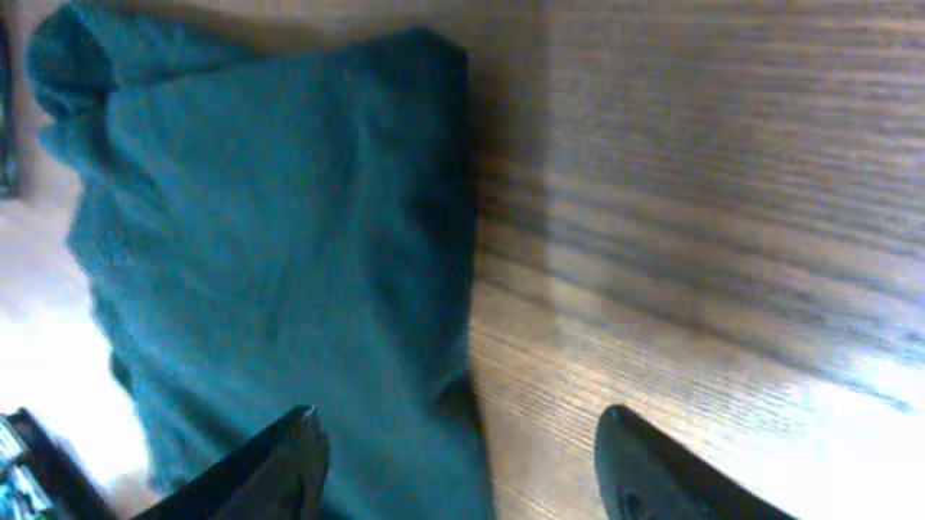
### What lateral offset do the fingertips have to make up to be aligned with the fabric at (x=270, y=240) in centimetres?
Left 7.1 centimeters.

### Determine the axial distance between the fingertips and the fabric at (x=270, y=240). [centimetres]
Roughly 9.0 centimeters.

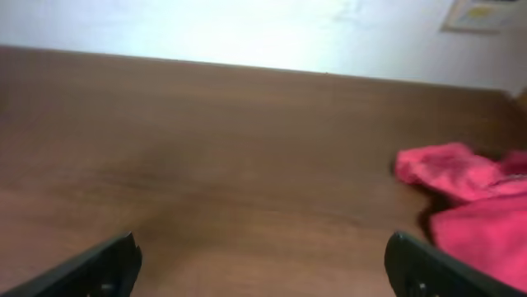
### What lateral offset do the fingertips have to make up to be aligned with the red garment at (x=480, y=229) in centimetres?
Right 27.0 centimeters.

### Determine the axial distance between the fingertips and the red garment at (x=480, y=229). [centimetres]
Roughly 18.6 centimeters.

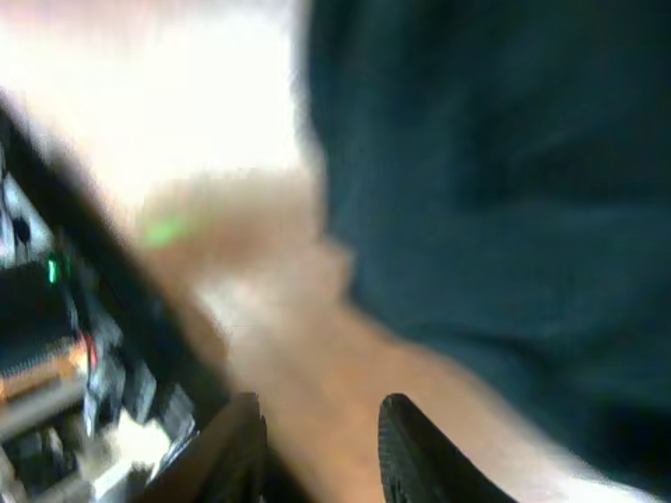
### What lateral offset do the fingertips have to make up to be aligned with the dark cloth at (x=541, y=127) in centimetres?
Right 5.4 centimeters.

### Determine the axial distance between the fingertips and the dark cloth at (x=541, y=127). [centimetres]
Roughly 4.1 centimeters.

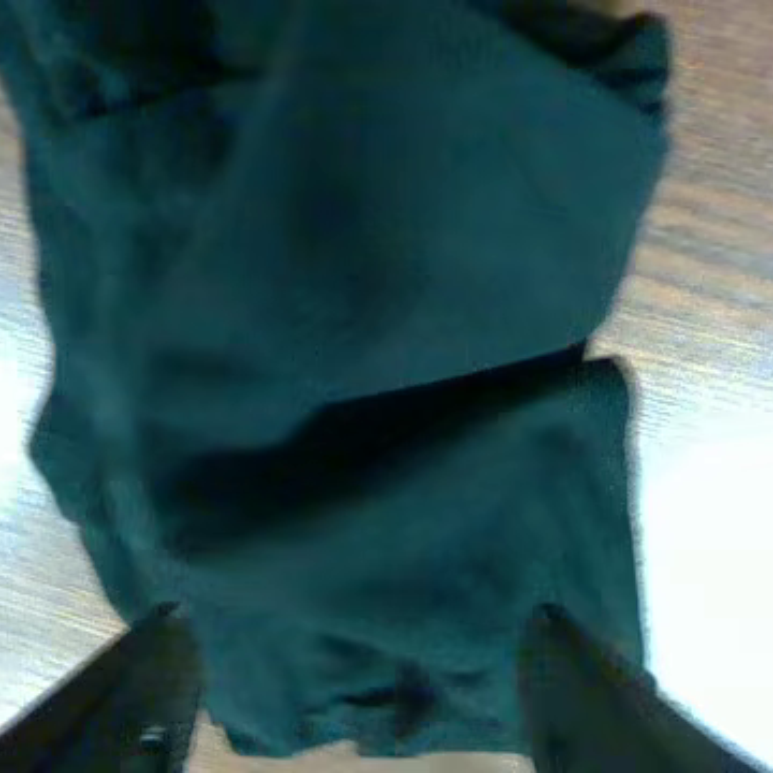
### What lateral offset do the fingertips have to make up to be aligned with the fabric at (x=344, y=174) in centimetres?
Left 0.3 centimeters.

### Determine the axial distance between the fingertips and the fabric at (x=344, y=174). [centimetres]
Roughly 11.6 centimeters.

